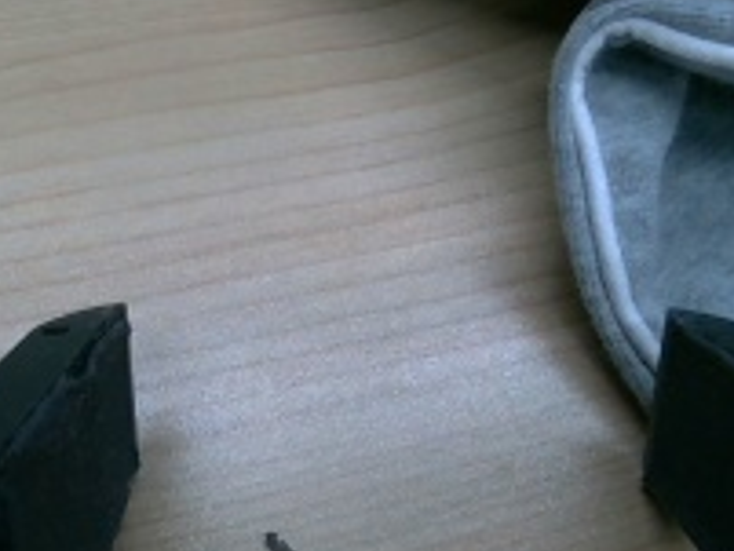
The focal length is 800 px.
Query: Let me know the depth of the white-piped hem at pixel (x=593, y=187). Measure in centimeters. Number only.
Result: 11.3
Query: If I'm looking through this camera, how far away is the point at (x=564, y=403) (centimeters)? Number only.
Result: 11.1
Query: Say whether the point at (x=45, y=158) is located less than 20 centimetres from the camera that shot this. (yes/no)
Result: Yes
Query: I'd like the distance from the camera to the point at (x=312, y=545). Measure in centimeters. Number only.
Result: 9.9
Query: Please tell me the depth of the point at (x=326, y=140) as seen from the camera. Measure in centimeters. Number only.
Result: 13.5
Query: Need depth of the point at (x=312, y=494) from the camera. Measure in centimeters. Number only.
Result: 10.3
